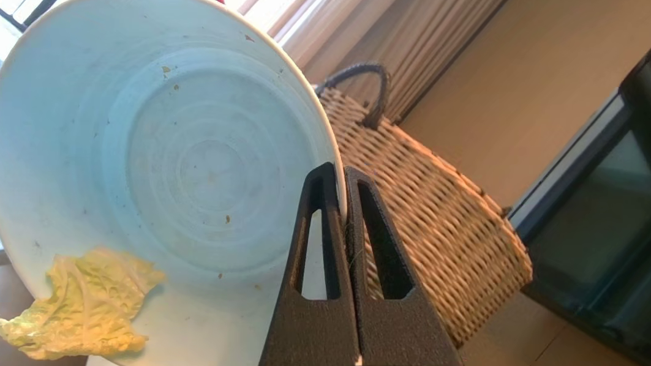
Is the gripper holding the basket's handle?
No, it isn't.

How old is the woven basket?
The photo can't show how old the basket is.

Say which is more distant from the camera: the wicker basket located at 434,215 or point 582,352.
Point 582,352.

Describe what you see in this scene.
A black two-fingered gripper is holding the rim of a pale, round dish with a few crumbs and a yellowish, crinkled leaf on it. Behind it are a woven basket with a dark handle, some light curtains and a plain tan wall. A dark, glassy object stands at the right edge, and the whole view is tilted.

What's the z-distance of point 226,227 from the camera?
Approx. 0.178 metres.

